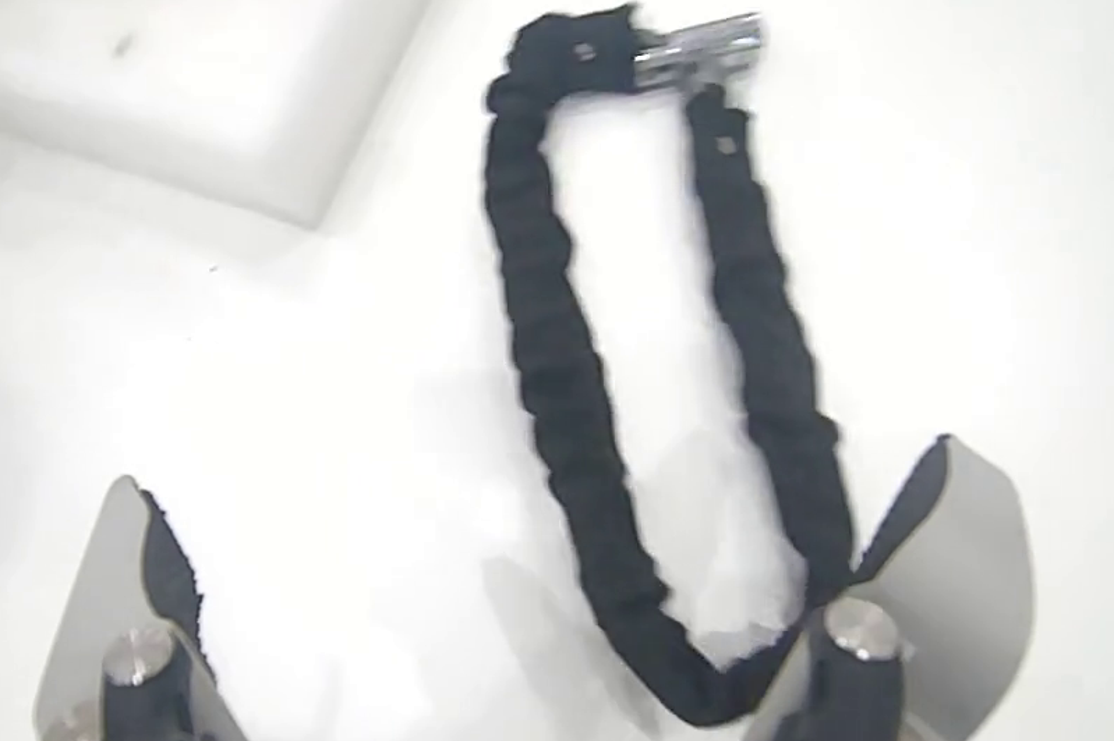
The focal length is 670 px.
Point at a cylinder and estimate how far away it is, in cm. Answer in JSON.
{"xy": [706, 45], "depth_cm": 25.2}
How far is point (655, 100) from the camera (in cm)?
26.9
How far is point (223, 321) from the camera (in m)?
0.277
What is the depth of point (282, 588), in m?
0.252
